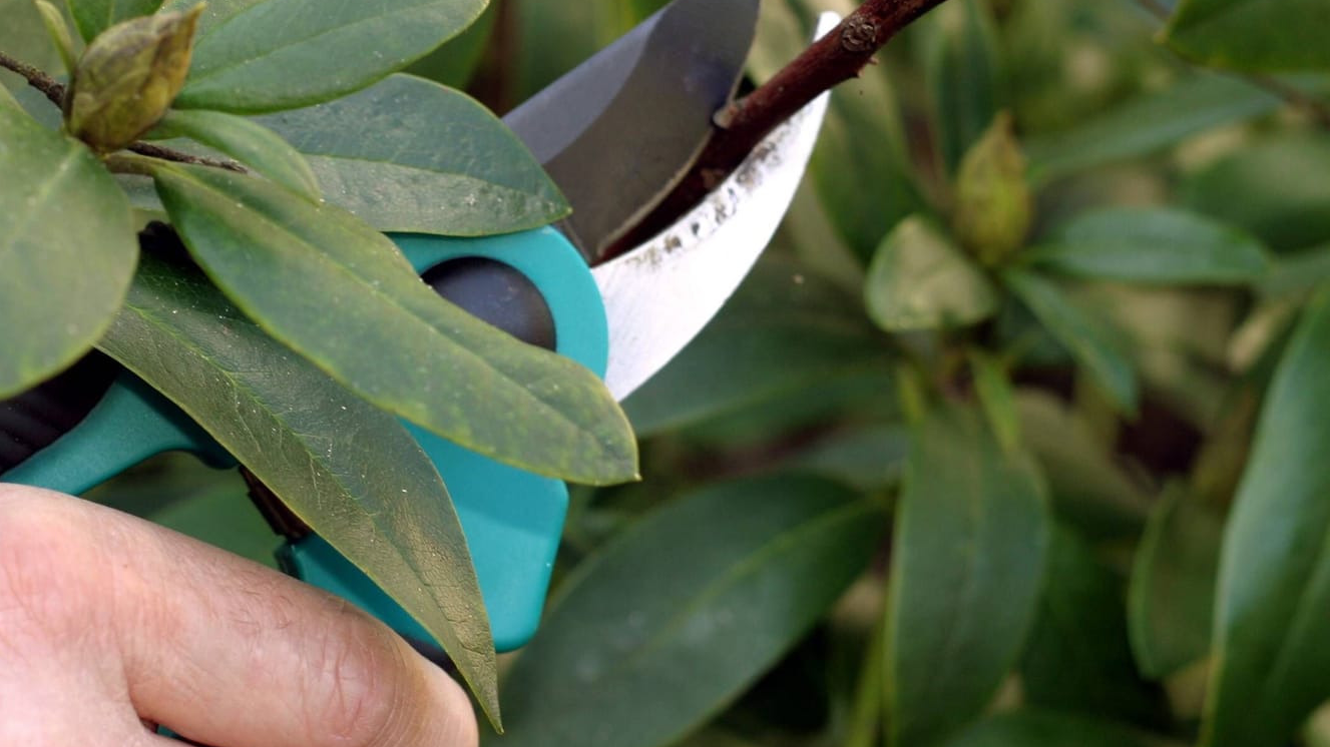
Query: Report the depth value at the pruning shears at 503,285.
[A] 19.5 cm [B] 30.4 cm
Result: B
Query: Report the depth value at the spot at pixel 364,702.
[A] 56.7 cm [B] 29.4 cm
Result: B
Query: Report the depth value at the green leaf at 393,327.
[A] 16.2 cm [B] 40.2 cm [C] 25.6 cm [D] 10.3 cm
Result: C
